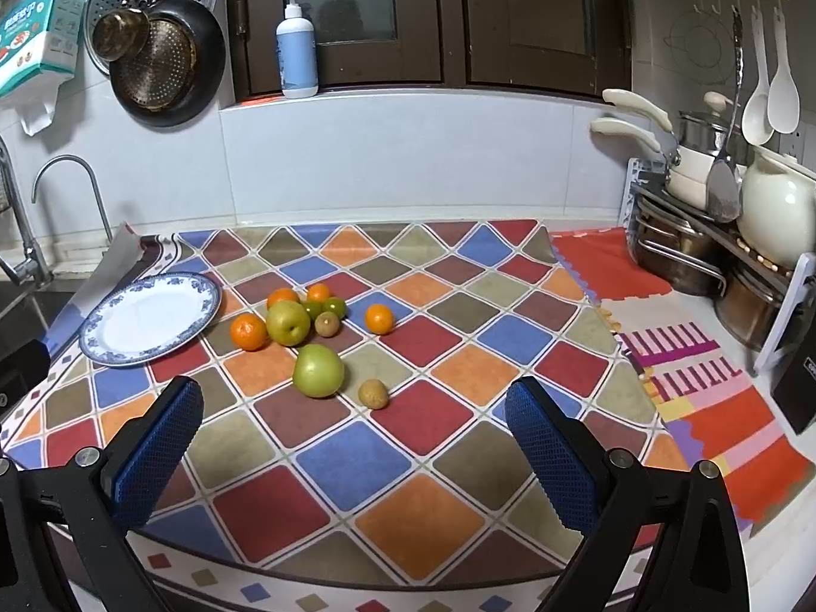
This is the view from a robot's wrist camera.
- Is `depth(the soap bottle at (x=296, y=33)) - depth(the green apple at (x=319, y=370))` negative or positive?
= positive
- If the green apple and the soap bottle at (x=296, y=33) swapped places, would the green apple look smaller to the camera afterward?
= yes
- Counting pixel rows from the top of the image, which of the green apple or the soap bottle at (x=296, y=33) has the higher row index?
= the green apple
